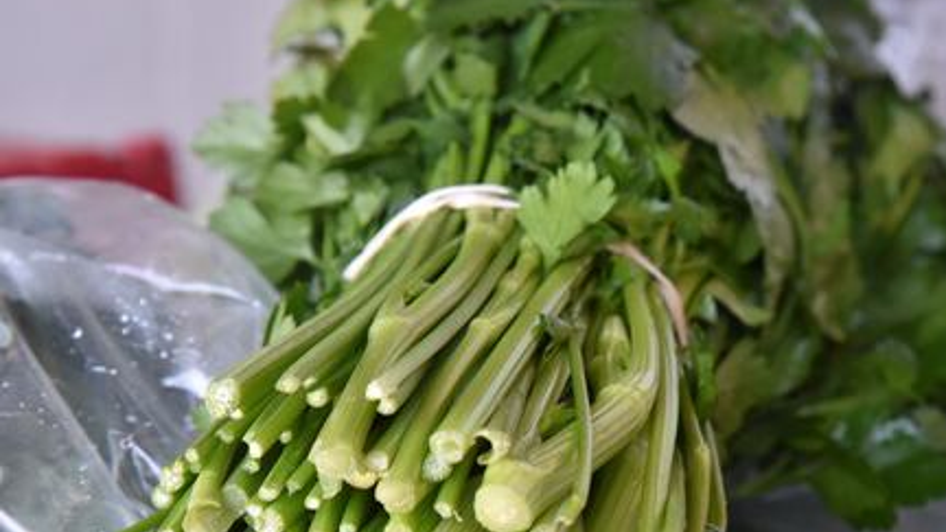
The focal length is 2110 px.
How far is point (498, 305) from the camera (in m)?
0.550
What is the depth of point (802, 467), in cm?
65.1
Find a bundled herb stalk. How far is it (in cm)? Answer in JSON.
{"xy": [439, 509], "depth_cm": 48.6}
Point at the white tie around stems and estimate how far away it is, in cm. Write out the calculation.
Position in the image: (509, 202)
Edge pixels: (399, 211), (679, 294)
Apparent size = √((679 − 399)² + (294 − 211)²) = 292 px
Physical size ≈ 8.2 cm
Depth = focal length × physical size ÷ apparent size = 2110 × 8.2 ÷ 292 = 59.3 cm
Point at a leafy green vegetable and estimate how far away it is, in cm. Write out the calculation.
Position in the image: (566, 209)
Edge pixels: (531, 239), (607, 178)
Apparent size = √((607 − 531)² + (239 − 178)²) = 97 px
Physical size ≈ 2.6 cm
Depth = focal length × physical size ÷ apparent size = 2110 × 2.6 ÷ 97 = 56.6 cm
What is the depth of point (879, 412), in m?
0.656
